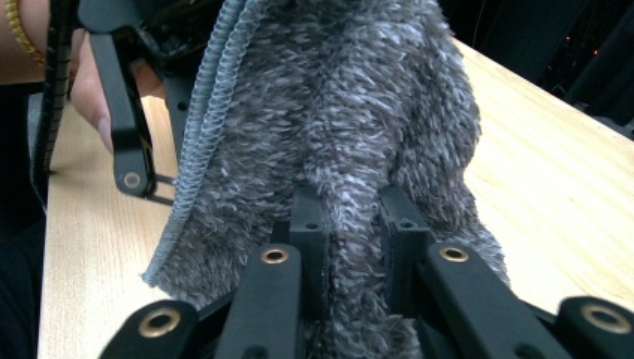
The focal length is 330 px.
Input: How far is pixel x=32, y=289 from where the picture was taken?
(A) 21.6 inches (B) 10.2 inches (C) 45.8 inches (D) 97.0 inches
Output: B
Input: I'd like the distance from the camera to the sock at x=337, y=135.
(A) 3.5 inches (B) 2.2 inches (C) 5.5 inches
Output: A
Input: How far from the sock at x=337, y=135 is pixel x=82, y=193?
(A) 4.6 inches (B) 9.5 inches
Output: B
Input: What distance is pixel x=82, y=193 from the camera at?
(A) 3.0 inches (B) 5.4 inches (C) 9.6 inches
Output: C
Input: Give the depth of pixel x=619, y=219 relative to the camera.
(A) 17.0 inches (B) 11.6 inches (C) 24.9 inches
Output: B
